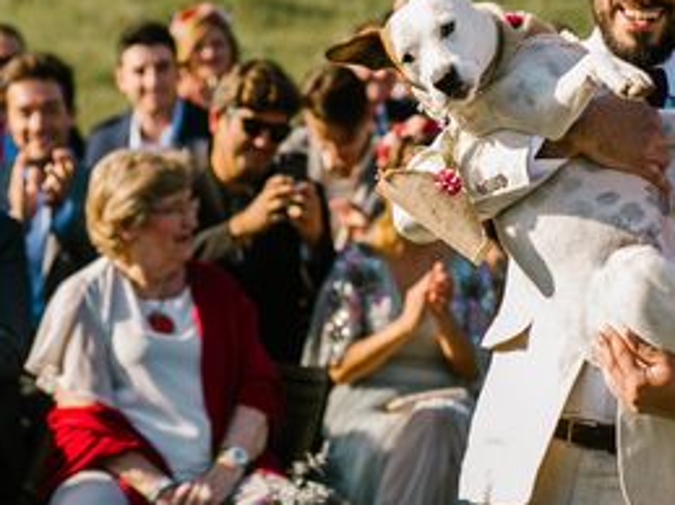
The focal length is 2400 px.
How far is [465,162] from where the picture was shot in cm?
379

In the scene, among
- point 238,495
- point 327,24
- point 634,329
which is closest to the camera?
point 634,329

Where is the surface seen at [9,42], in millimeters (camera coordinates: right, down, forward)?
(-1291, -825, 9458)

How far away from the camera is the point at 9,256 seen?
7.04m

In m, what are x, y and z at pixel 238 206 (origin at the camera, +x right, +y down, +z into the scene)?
(-0.33, -0.15, 7.97)

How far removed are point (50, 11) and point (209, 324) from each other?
1316cm

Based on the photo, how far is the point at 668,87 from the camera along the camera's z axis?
12.6ft

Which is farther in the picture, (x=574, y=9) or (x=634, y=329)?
(x=574, y=9)

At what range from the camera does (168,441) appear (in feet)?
21.5

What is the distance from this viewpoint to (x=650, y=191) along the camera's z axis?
3748mm

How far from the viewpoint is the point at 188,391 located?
6.64 m

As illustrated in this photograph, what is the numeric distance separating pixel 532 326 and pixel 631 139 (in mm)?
373

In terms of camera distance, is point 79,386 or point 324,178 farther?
point 324,178

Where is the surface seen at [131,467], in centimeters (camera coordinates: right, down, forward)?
(-55, 58, 643)

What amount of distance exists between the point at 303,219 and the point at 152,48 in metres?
1.65

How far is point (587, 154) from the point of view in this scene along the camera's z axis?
375 centimetres

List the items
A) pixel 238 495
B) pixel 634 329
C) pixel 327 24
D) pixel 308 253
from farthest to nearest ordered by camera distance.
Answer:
1. pixel 327 24
2. pixel 308 253
3. pixel 238 495
4. pixel 634 329

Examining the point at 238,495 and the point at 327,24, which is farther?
the point at 327,24

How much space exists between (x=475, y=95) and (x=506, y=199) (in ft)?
0.59

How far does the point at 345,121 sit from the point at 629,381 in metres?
4.38

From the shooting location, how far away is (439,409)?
7.06m

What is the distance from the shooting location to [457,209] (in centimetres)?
385

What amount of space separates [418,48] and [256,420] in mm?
3131
